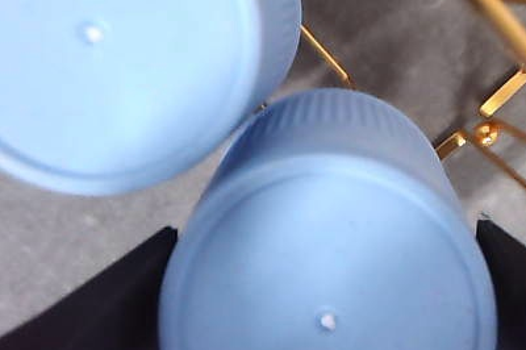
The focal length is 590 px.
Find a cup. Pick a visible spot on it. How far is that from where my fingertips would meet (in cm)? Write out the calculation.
Where the fingertips would meet: at (329, 245), depth ≈ 12.3 cm
Cup: at (328, 269), depth ≈ 9.7 cm
Ahead = object depth - fingertip depth = 9.7 - 12.3 = -2.6 cm
Right of the fingertips ≈ 0.0 cm
Down from the fingertips ≈ -0.2 cm
Straight-line distance = √(ahead² + right² + down²) = √((-2.6)² + 0.0² + (-0.2)²) = 2.6 cm
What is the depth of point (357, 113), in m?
0.12
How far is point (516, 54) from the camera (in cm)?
25.4
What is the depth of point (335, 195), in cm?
9.6
